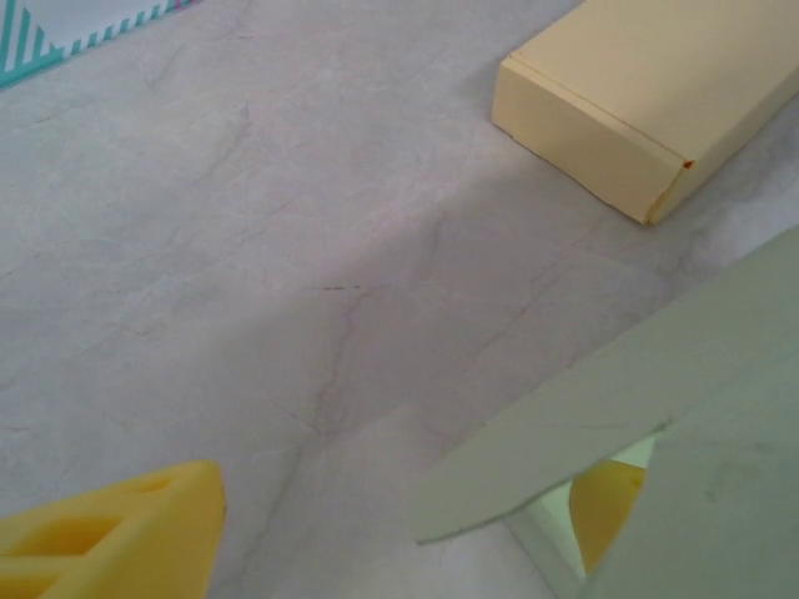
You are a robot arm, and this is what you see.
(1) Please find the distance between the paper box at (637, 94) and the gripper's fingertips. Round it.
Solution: The gap from the gripper tips to the paper box at (637, 94) is around 21cm.
